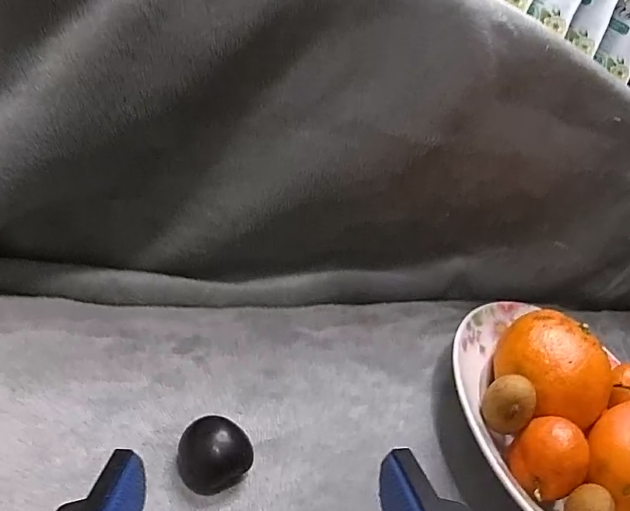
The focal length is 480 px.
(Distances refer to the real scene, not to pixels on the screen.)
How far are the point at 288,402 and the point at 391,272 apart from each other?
0.127m

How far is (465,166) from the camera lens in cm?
25.5

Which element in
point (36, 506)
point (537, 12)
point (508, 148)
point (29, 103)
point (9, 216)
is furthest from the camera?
point (537, 12)

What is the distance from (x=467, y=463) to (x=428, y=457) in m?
0.023

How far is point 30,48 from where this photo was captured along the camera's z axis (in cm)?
14.6

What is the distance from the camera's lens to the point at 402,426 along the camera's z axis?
0.214m

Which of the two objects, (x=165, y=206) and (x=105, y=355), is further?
(x=165, y=206)

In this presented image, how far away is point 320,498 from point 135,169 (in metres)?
0.161

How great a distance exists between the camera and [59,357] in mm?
180

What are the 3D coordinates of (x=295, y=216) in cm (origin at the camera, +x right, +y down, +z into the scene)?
(-1.0, -2.0, 24.4)

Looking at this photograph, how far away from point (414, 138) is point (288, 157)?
0.205ft

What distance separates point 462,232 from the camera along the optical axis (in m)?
0.299

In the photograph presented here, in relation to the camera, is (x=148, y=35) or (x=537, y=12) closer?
(x=148, y=35)

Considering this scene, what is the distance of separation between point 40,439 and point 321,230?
0.563ft

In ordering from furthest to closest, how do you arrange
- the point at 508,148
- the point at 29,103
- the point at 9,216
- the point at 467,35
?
the point at 508,148 > the point at 467,35 > the point at 9,216 > the point at 29,103

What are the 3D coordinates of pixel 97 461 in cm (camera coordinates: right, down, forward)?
(-7.9, 7.4, 14.9)

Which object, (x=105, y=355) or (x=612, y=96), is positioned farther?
(x=612, y=96)

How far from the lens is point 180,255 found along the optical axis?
9.55 inches

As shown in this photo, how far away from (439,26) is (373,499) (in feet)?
0.698

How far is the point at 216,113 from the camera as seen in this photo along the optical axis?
0.660 ft

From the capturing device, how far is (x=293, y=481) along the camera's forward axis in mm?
172

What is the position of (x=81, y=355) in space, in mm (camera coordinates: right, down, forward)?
(-101, 41, 186)

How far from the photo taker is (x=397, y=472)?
105 mm
